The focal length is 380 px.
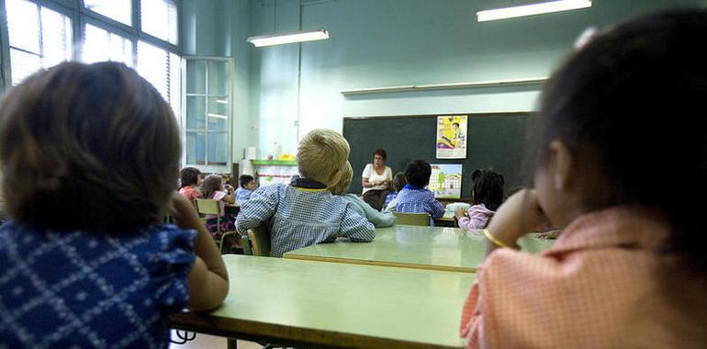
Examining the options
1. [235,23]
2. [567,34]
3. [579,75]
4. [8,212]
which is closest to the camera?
[579,75]

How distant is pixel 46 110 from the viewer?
522mm

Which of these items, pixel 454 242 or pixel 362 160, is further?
pixel 362 160

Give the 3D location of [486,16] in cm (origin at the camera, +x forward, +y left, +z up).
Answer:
(445, -154, 183)

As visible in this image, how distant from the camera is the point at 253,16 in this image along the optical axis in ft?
22.4

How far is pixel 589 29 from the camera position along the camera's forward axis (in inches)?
16.7

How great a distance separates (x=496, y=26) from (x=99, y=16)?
531 centimetres

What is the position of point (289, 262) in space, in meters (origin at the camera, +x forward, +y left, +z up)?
(1.05, 0.17, -0.24)

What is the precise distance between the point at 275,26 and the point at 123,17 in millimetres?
2356

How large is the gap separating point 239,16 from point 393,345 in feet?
23.0

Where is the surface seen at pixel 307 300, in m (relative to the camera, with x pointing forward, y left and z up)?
(0.69, 0.08, -0.23)

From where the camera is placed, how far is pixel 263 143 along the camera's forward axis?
6832 mm

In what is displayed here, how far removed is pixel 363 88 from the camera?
6.18 meters

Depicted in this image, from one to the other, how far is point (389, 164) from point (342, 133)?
94 cm

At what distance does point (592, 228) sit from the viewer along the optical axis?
0.41 meters

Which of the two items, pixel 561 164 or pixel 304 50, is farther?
pixel 304 50

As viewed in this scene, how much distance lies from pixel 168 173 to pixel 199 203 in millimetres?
3382

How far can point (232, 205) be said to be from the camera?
12.7ft

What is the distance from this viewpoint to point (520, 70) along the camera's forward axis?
5371mm

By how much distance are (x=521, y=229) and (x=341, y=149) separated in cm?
103

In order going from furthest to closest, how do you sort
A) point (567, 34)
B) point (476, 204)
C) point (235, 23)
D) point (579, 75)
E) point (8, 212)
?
point (235, 23)
point (567, 34)
point (476, 204)
point (8, 212)
point (579, 75)

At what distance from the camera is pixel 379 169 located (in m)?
5.12

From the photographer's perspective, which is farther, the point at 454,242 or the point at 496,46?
the point at 496,46
